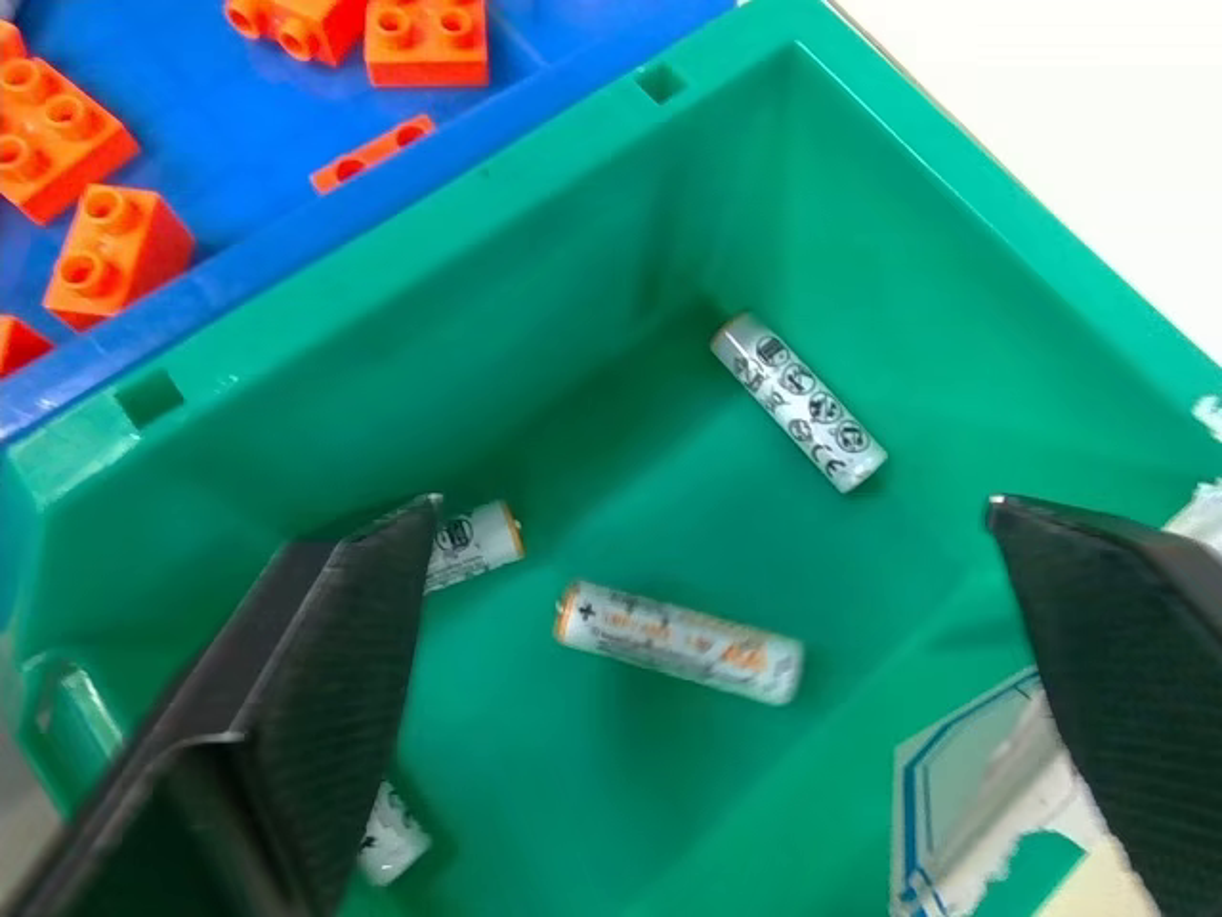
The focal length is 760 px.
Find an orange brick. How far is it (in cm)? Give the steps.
Position in the image: (422, 42)
Edges: (365, 42), (485, 42)
Size in pixels = 485 - 365 = 120 px
Actual size ≈ 3.3 cm
Depth = focal length · actual size / size in pixels = 760 · 3.3 / 120 = 20.9 cm
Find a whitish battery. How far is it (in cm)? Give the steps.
Position in the image: (478, 543)
Edges: (456, 516), (478, 573)
Size in pixels = √((478 - 456)² + (573 - 516)²) = 61 px
Actual size ≈ 1.5 cm
Depth = focal length · actual size / size in pixels = 760 · 1.5 / 61 = 18.7 cm
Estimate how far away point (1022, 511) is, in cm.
9.3
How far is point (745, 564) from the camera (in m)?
0.188
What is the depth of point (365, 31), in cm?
20.9
